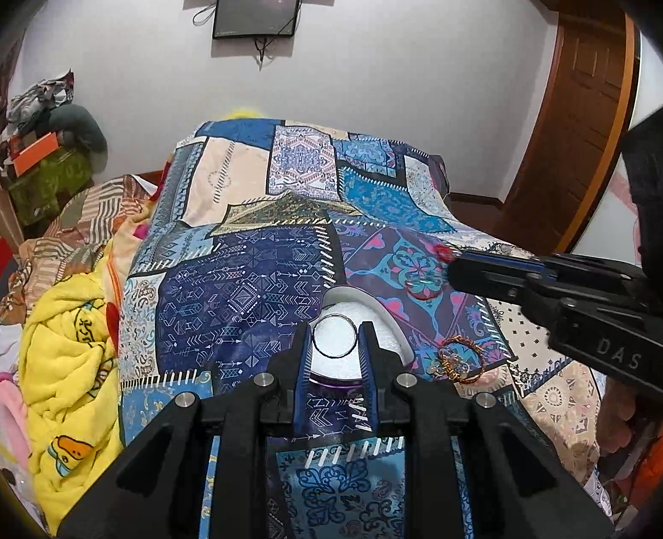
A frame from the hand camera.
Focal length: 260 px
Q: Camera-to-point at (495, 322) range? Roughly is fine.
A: approximately 293mm
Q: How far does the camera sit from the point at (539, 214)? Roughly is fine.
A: approximately 1512mm
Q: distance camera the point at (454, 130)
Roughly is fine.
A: approximately 1437mm
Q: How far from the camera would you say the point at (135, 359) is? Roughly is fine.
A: approximately 225mm
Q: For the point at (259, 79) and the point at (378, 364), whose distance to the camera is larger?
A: the point at (259, 79)
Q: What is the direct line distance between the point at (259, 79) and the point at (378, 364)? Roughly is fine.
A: approximately 1416mm
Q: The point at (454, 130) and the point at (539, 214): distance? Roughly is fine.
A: approximately 940mm
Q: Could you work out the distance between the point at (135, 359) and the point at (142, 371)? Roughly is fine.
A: approximately 22mm
